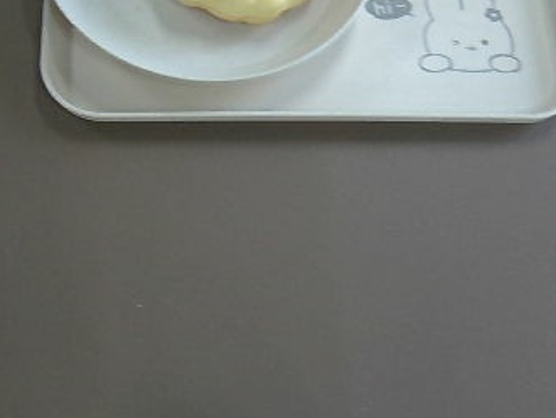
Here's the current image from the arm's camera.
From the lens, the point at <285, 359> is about 15.8 inches away.
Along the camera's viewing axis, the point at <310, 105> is 17.7 inches out.
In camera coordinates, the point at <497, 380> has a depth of 16.1 inches.
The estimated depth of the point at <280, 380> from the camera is 15.7 inches.
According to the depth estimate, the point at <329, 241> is 16.7 inches from the camera.
